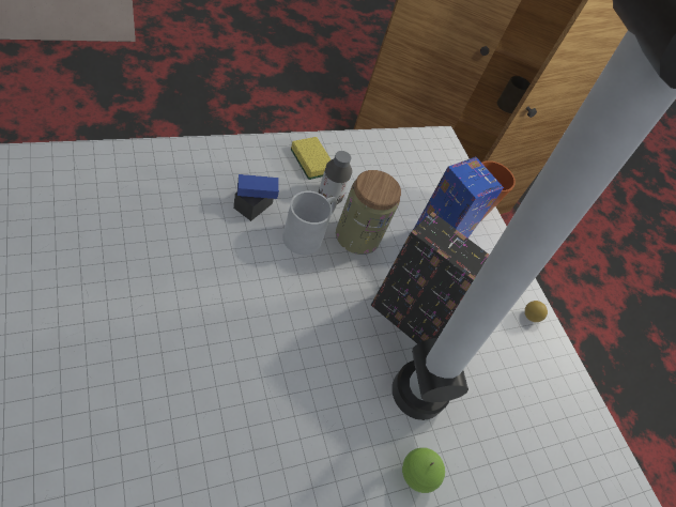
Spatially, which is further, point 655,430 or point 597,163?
point 655,430

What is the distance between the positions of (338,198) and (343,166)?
8.0 cm

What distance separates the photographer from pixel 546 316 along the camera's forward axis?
99.0cm

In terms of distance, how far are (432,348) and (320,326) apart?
21.8cm

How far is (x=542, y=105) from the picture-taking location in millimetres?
1589

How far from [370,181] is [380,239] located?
0.12m

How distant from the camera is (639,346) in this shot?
1.91 m

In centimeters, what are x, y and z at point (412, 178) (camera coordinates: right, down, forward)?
(15.7, -15.9, 115.9)

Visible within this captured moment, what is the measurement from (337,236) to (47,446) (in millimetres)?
554

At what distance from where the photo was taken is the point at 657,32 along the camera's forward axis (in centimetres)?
32.4

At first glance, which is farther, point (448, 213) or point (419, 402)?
point (448, 213)

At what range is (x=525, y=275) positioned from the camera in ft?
1.79

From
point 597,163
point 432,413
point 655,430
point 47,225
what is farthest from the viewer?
point 655,430

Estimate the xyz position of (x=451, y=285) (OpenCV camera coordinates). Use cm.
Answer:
(16.4, 4.5, 79.2)

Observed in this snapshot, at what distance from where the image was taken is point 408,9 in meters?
1.68

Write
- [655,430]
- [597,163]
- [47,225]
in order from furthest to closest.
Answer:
[655,430] → [47,225] → [597,163]

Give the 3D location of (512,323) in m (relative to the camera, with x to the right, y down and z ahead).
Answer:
(0.318, 0.127, 1.000)

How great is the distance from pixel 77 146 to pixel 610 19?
128.9 centimetres

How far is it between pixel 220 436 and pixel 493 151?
1.25 m

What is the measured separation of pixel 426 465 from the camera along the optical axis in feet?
2.48

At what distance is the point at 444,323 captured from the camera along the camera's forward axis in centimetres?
85.3

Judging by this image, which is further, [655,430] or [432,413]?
[655,430]

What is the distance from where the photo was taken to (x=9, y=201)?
0.91 metres
